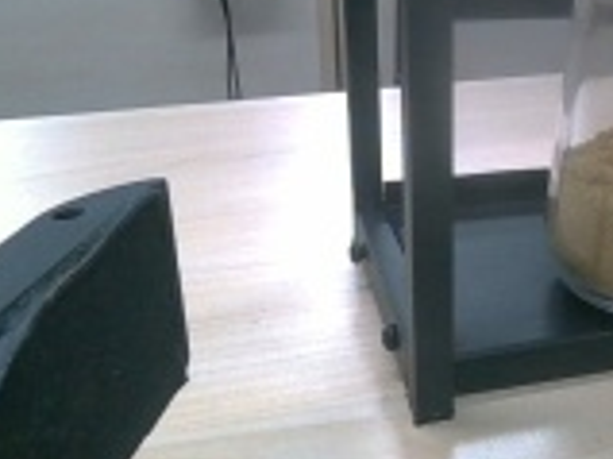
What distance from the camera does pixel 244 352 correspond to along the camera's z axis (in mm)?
286

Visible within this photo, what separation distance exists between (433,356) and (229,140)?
0.981 feet

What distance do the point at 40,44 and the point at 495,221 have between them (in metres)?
1.396

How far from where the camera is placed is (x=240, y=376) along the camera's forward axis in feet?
0.898

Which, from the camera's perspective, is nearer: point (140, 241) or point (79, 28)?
point (140, 241)

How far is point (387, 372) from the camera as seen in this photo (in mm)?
267

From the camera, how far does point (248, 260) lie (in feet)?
1.163

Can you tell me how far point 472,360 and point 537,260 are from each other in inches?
2.80

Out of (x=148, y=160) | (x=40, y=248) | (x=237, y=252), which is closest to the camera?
(x=40, y=248)

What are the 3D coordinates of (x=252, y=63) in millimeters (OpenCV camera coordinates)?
(-97, -319, 1652)

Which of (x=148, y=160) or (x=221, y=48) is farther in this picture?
(x=221, y=48)

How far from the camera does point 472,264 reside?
0.985ft

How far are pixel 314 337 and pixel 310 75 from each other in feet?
4.683

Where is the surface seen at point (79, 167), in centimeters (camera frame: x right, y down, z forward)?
(-11.6, -3.4, 47.7)

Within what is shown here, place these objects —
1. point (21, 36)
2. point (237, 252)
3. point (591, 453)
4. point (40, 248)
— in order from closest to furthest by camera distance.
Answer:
point (40, 248)
point (591, 453)
point (237, 252)
point (21, 36)

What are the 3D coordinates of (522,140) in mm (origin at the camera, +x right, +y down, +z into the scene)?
(125, -51, 471)

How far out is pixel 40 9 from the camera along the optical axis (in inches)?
61.48

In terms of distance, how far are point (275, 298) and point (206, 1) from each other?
4.473 feet

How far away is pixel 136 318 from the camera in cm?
9.2

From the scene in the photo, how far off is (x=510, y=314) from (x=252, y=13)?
1425 millimetres

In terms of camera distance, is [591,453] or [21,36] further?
[21,36]

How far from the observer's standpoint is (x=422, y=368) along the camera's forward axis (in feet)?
0.767

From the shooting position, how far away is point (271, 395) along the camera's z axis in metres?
0.263
